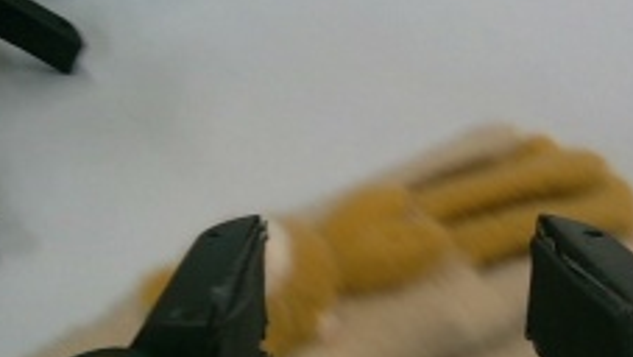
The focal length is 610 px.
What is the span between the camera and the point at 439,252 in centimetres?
17.5

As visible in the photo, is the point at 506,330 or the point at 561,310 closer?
the point at 561,310

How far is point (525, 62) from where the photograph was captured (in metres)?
0.247

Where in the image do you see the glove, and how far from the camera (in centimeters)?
(414, 313), 16.7 centimeters

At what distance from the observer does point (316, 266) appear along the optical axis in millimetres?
171

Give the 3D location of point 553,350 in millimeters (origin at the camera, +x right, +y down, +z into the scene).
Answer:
(36, 26, 88)

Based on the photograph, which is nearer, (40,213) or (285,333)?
(285,333)

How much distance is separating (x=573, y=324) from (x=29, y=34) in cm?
25.4

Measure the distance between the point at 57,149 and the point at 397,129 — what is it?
13.7 cm

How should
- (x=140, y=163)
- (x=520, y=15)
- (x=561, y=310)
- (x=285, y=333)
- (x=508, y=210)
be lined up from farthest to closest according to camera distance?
1. (x=520, y=15)
2. (x=140, y=163)
3. (x=508, y=210)
4. (x=285, y=333)
5. (x=561, y=310)

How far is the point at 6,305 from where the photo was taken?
209 mm

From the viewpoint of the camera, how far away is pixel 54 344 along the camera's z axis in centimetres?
19.6

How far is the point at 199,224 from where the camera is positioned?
0.219 meters

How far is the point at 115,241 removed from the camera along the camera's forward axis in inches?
8.65

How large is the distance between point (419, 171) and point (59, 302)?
0.430 feet

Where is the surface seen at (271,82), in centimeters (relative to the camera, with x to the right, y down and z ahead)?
(-1.8, -4.0, 26.0)

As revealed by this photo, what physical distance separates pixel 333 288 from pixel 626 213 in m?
0.095

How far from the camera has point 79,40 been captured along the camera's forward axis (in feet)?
0.871
